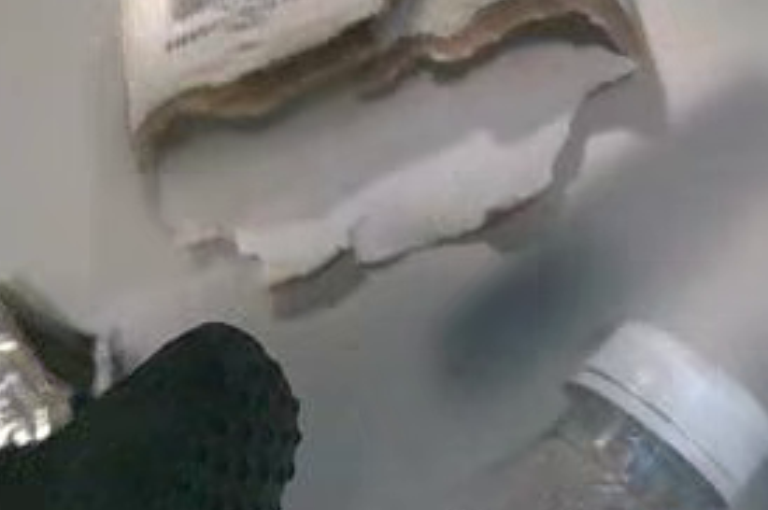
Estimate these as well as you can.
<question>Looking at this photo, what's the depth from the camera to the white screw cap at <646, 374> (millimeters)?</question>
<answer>164mm</answer>
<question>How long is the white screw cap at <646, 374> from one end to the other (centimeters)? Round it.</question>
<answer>3cm</answer>
